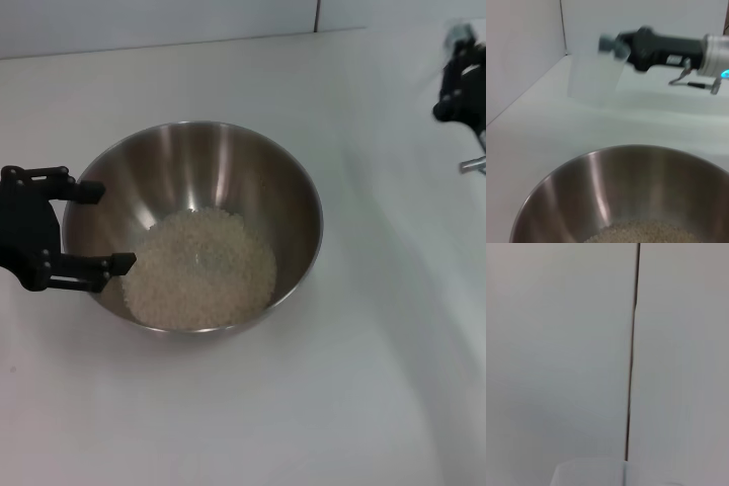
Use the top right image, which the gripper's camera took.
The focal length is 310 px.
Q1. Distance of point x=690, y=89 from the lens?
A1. 64.9 centimeters

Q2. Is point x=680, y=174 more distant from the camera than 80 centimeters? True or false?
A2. false

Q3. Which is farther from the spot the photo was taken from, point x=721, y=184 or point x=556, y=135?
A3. point x=556, y=135

